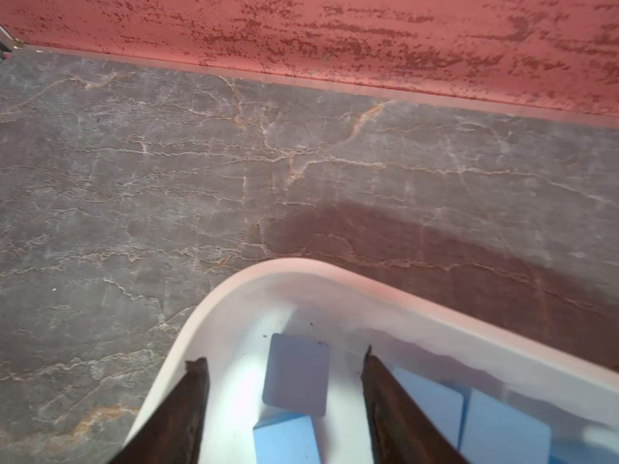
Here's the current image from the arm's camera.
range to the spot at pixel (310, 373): 4.9 inches
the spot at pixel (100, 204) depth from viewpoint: 7.7 inches
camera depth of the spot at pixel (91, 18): 9.9 inches
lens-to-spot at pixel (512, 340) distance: 3.9 inches
